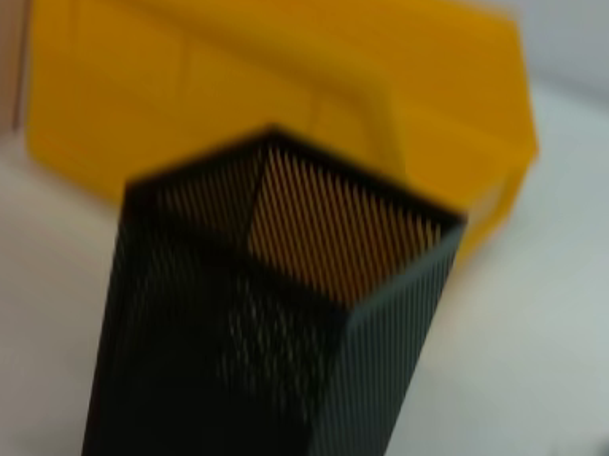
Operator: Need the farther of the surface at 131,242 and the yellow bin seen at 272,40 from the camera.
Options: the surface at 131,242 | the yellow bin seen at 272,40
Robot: the yellow bin seen at 272,40
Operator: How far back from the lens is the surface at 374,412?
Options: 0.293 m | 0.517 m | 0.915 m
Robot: 0.293 m
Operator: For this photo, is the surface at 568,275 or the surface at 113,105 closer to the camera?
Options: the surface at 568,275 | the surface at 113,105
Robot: the surface at 113,105
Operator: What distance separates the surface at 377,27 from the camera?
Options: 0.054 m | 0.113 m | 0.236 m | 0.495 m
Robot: 0.495 m
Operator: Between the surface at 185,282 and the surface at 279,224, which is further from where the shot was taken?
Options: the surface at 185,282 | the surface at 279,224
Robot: the surface at 279,224
